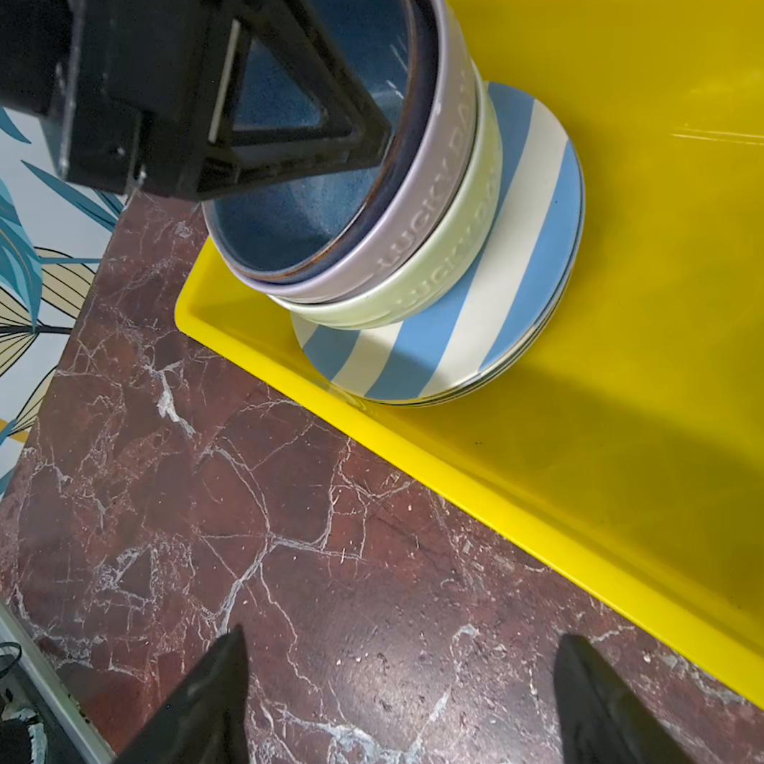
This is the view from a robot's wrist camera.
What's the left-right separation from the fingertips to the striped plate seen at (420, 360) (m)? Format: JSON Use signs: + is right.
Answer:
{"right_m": 0.018}
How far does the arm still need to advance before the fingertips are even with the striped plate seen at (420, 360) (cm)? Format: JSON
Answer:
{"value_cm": 19.9}
